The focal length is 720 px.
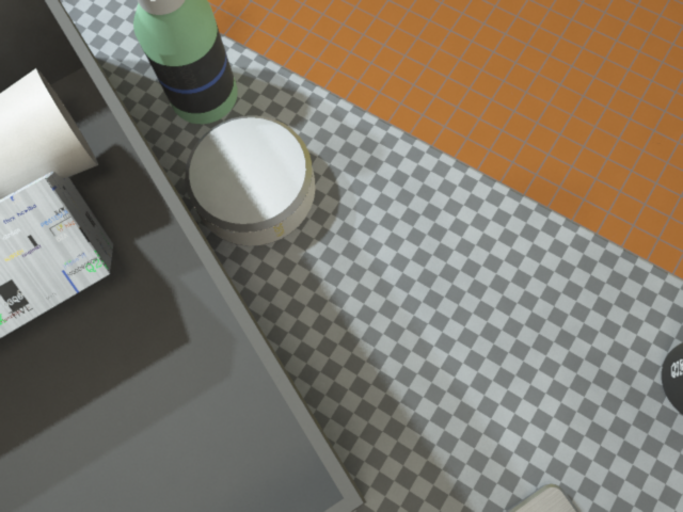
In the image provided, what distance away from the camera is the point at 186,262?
488mm

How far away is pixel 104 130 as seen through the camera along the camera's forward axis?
523mm

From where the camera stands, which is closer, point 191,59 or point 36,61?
point 191,59

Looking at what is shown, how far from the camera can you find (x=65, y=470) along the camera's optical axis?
44.7cm

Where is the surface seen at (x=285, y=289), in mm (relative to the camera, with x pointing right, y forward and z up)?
(-38, 482, -23)

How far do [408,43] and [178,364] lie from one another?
1.108 meters

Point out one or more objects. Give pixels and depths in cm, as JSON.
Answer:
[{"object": "can", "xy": [251, 180], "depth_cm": 47.0}]

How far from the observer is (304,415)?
28.7cm

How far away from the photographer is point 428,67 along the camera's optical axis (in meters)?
1.408

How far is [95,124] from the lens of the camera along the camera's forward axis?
0.525m

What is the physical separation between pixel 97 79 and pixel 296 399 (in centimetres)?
18.0

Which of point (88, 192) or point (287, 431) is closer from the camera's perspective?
point (287, 431)

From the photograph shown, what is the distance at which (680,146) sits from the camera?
1.331 m

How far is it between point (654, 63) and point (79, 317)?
1269 mm

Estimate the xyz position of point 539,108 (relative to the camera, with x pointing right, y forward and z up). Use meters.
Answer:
(0.377, 1.369, 0.282)

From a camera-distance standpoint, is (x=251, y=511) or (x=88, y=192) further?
(x=88, y=192)

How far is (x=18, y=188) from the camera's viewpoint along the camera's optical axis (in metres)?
0.432

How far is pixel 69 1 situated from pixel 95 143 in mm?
132
